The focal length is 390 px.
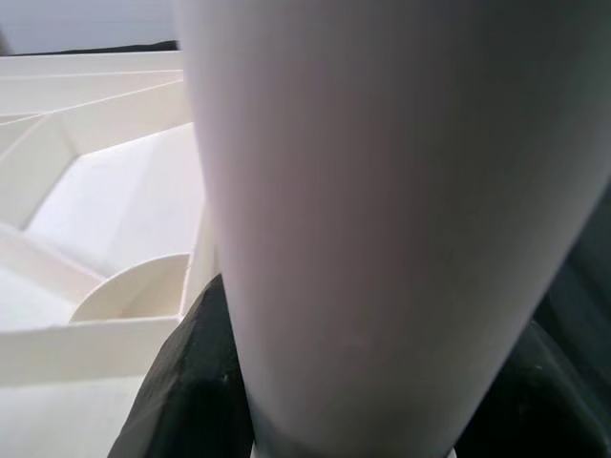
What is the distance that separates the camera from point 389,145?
47 millimetres

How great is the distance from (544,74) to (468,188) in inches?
0.59

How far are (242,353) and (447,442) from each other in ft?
0.118

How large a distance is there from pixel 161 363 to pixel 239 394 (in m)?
0.013

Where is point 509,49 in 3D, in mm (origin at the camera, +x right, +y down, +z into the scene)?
(22, -19, 43)

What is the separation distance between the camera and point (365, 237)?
0.171ft

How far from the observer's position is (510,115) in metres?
0.045

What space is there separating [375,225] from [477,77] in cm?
2.1

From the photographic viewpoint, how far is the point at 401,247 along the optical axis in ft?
0.170

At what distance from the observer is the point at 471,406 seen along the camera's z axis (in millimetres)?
61

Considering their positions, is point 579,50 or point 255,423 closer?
point 579,50

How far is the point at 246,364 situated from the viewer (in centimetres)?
6.1

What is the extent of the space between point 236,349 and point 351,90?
4.3 cm

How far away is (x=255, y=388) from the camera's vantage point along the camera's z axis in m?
0.061

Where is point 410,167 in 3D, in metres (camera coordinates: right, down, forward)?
(0.013, -0.007, 0.047)

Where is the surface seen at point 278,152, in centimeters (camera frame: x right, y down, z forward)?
(-0.4, -0.9, 5.1)

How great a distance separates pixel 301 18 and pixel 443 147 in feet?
0.073

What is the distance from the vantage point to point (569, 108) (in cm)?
4.5

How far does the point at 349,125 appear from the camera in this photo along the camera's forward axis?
0.047 meters
